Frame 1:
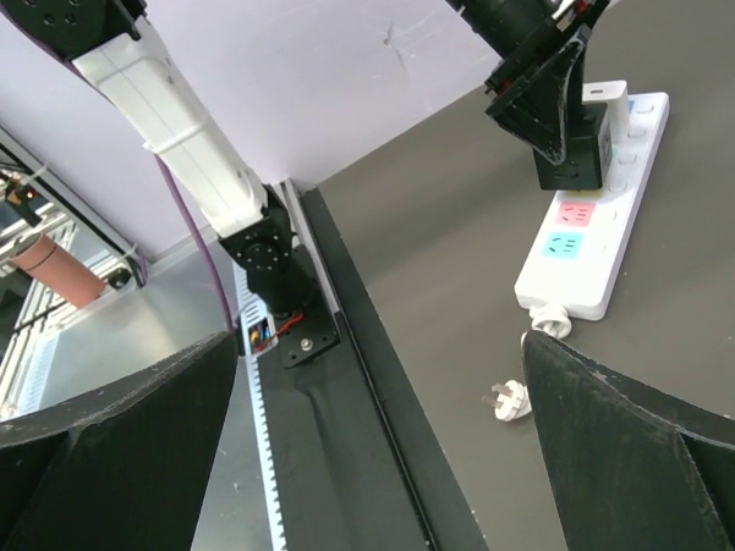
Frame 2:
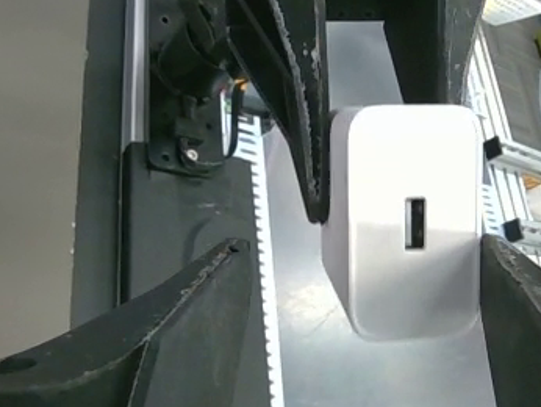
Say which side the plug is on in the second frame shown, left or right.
Right

